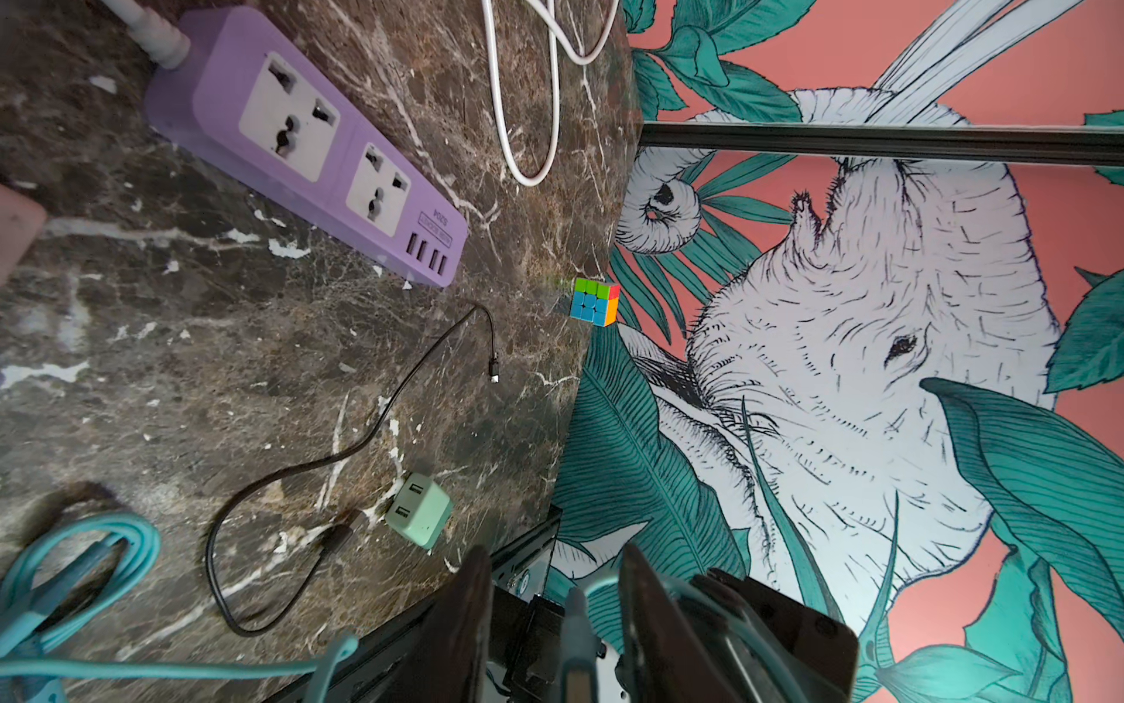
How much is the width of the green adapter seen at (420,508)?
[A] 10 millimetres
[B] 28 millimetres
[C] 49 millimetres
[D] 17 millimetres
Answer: [C] 49 millimetres
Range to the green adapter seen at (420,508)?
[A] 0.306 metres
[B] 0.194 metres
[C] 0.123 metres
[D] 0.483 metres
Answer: [A] 0.306 metres
